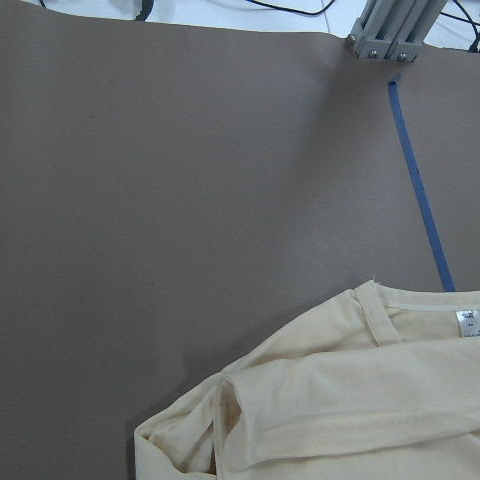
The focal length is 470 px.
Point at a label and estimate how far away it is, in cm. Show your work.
Pixel: (471, 324)
Opposite edges: (468, 310), (472, 336)
Size in the image = √((472 - 468)² + (336 - 310)²) = 26 px
Actual size ≈ 2.0 cm
Distance from the camera = focal length × actual size / size in the image = 470 × 2.0 / 26 = 36.2 cm
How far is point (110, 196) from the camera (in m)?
0.35
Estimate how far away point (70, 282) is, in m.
0.32
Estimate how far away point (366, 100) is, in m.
0.45
